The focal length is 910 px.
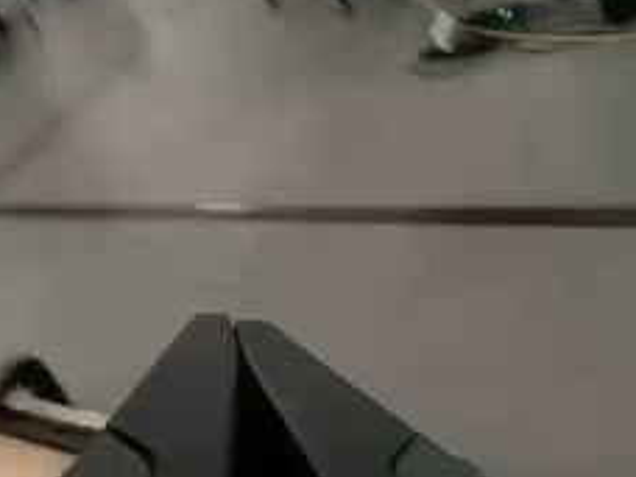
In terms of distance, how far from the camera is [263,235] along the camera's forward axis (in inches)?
104.02

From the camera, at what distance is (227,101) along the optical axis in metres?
3.459

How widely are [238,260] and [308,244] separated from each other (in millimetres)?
205

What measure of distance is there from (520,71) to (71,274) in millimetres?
1542

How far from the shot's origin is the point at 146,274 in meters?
2.656

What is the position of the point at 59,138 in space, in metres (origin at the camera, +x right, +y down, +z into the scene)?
(-1.096, -0.425, 3.703)

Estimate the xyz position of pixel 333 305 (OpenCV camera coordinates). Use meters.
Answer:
(0.026, 0.164, 2.286)

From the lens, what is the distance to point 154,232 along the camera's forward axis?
2847 millimetres

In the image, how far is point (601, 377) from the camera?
186.5cm

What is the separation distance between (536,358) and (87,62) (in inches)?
120.88

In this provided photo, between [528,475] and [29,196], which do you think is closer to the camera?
[528,475]

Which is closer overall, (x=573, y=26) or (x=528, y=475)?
(x=528, y=475)

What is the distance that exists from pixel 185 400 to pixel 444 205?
2.427 metres

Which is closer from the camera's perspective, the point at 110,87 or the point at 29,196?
the point at 29,196

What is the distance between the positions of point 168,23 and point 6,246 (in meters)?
1.757

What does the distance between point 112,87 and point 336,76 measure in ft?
3.909

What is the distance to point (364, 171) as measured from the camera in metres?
2.753

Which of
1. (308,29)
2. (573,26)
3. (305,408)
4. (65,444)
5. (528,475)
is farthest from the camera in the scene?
(308,29)

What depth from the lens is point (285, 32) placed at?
3842mm

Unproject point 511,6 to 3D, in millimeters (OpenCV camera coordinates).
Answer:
(657, -813, 3301)

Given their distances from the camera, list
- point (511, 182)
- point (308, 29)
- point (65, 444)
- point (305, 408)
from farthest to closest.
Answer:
point (308, 29)
point (511, 182)
point (65, 444)
point (305, 408)

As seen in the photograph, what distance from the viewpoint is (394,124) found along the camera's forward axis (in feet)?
9.563

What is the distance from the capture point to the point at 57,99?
13.396 ft
